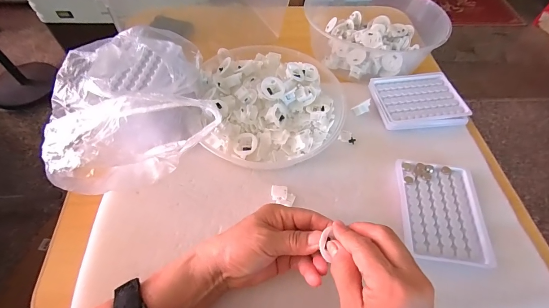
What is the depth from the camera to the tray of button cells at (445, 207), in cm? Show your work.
Edges: (445, 165), (445, 261)
Actual span parallel to the image plane: about 12.0 cm
Apparent span = 261 - 165 = 96 px
Focal length: about 280 px
Distance = focal length * actual span / apparent span = 280 * 12.0 / 96 = 35.0 cm
